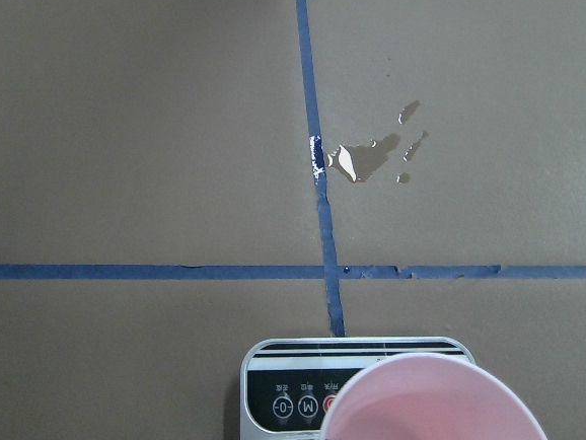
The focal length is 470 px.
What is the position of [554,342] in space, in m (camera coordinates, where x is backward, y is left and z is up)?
(-0.341, -0.187, -0.088)

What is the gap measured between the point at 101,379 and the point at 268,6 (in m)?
0.342

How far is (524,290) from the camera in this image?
13.95 inches

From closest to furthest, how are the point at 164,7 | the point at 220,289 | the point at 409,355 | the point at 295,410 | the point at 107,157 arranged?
1. the point at 409,355
2. the point at 295,410
3. the point at 220,289
4. the point at 107,157
5. the point at 164,7

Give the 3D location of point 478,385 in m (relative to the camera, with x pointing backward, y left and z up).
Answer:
(-0.192, -0.075, -0.067)

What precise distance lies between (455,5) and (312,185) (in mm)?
272

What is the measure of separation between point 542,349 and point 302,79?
10.99 inches

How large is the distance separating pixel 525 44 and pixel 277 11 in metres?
0.252

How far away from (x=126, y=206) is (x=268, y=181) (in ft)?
0.339

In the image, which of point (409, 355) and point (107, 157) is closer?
point (409, 355)

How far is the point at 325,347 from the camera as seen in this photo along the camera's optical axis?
0.953 ft

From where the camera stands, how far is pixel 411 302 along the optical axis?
335 millimetres

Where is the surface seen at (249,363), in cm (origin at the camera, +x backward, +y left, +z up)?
(-27.8, 2.5, -8.5)

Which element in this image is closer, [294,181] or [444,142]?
[294,181]

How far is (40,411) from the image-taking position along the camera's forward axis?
266mm

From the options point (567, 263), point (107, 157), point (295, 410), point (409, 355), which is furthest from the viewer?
point (567, 263)

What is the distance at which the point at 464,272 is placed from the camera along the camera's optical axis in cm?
35.2

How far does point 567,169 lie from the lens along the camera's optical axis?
412 mm

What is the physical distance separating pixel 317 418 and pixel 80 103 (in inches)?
11.07

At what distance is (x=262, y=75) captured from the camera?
39.8cm

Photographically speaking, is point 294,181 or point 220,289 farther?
point 294,181

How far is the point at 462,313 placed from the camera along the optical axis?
0.338 m

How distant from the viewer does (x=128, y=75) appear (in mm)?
375
